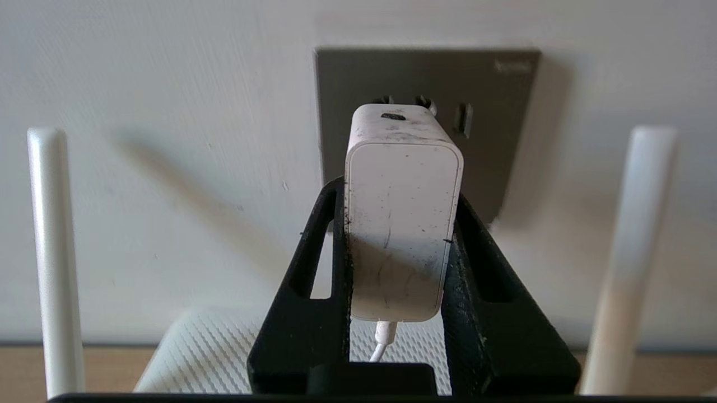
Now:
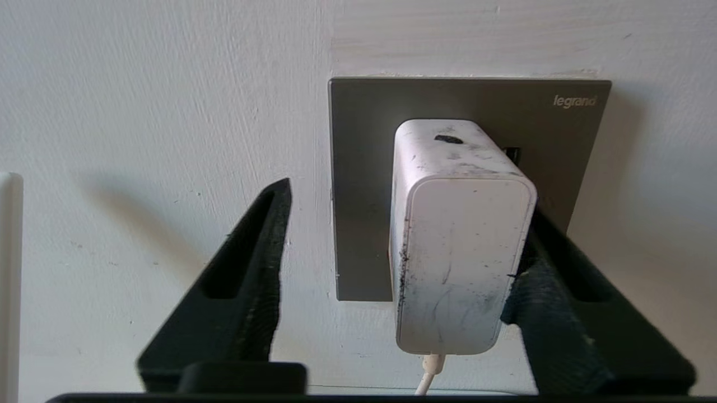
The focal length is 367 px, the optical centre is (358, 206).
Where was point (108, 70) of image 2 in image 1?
[132, 40]
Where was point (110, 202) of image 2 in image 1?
[135, 153]
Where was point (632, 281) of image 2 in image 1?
[568, 217]
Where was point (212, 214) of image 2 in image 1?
[221, 162]
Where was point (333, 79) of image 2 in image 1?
[317, 49]
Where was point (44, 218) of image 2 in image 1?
[81, 167]
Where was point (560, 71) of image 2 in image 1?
[503, 41]
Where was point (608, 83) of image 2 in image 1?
[538, 52]
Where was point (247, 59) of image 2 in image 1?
[247, 31]
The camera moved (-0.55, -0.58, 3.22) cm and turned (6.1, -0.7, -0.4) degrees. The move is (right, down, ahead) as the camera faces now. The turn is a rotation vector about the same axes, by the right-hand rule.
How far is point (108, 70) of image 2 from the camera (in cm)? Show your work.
Match in image 1: (132, 40)
Lens distortion: small
Without the rotation = (132, 40) rotated by (-6.1, 0.7, 0.4) degrees = (148, 85)
Parallax in x = 148 - 108 = 40 px
Pixels from centre = 148 - 358 = -210 px
Depth = (focal length * move right - pixels from centre * move ahead) / parallax = (367 * (-0.55) - (-210) * 3.22) / 40 = (-201.85 - (-676.2)) / 40 = 474.35 / 40 = 11.9 cm
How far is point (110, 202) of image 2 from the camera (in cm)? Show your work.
Match in image 1: (135, 153)
Lens distortion: small
Without the rotation = (135, 153) rotated by (-6.1, 0.7, 0.4) degrees = (143, 191)
Parallax in x = 143 - 110 = 33 px
Pixels from centre = 143 - 358 = -215 px
Depth = (focal length * move right - pixels from centre * move ahead) / parallax = (367 * (-0.55) - (-215) * 3.22) / 33 = (-201.85 - (-692.3)) / 33 = 490.45 / 33 = 14.9 cm
